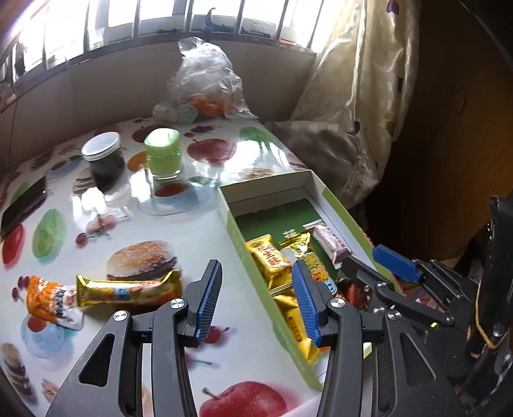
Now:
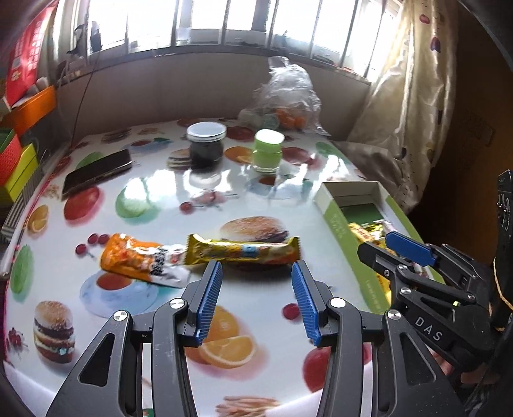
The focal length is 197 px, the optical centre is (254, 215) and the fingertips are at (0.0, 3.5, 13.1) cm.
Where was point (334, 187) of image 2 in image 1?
[236, 190]
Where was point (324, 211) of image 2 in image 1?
[226, 224]
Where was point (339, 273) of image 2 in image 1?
[243, 309]
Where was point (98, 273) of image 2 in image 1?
[27, 316]
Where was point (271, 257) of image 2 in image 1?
[145, 299]
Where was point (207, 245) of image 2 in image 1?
[86, 288]
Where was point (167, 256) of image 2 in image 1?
[64, 298]
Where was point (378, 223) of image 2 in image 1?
[308, 228]
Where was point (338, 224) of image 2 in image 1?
[238, 243]
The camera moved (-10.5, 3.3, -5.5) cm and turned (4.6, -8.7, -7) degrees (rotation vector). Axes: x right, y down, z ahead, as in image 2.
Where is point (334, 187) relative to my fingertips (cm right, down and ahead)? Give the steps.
In image 1: (236, 190)
Lens distortion: too large to triangulate
Depth by eye ≈ 30.6 cm
Right of the camera ≈ 13.2 cm
Down from the camera ≈ -4.7 cm
Offset = (right, down, depth) - fingertips = (13.2, -4.7, 30.6) - (0.0, 3.5, 13.1) = (13.2, -8.2, 17.5) cm
Between the fingers? no
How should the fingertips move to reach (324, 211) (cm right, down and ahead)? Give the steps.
In image 1: (226, 224)
Lens distortion: small
Corrected for the turn = (226, 224) rotated by (-4.6, 8.7, 7) degrees = (254, 238)
Disparity in x = 254 - 324 = -70 px
Pixels from centre = 254 - 254 = 0 px
Depth = (focal length · move right - pixels from centre · move ahead) / disparity = (197 · (-10.5) - 0 · (-5.5)) / (-70) = (-2068.5 - 0) / (-70) = -2068.5 / (-70) = 29.6 cm
Right of the camera ≈ 10.9 cm
Down from the camera ≈ -0.6 cm
Offset = (right, down, depth) - fingertips = (10.9, -0.6, 29.6) - (0.0, 3.5, 13.1) = (10.9, -4.1, 16.5) cm
Between the fingers? no
